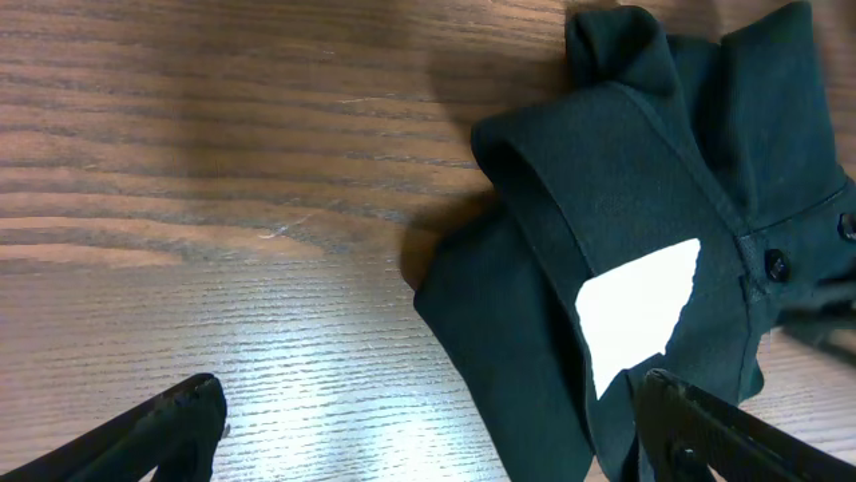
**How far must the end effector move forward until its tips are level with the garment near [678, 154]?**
About 91 millimeters.

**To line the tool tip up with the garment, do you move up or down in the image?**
Up.

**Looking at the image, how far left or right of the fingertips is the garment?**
94 millimeters to the right.

